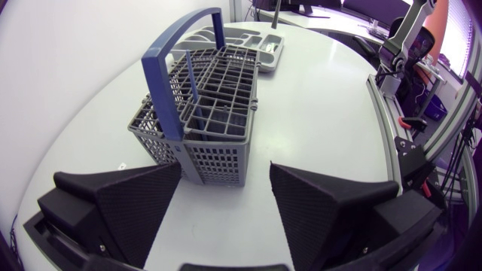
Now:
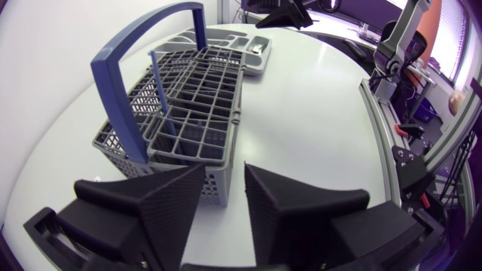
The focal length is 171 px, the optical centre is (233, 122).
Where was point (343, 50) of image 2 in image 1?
[352, 46]
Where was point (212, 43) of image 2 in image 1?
[228, 41]
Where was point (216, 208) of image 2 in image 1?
[235, 187]
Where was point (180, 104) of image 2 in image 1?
[207, 94]
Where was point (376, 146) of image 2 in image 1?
[380, 137]
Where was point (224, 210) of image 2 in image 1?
[242, 190]
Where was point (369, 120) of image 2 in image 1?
[375, 113]
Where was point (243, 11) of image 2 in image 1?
[255, 9]
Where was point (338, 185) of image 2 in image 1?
[344, 171]
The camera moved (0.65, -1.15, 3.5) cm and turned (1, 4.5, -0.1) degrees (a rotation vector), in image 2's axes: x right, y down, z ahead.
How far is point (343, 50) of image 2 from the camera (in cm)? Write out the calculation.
In image 1: (352, 46)
Lens distortion: too large to triangulate
Estimated depth: about 105.1 cm
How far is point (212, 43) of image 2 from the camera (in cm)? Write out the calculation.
In image 1: (228, 41)
Lens distortion: too large to triangulate
Estimated depth: about 59.0 cm
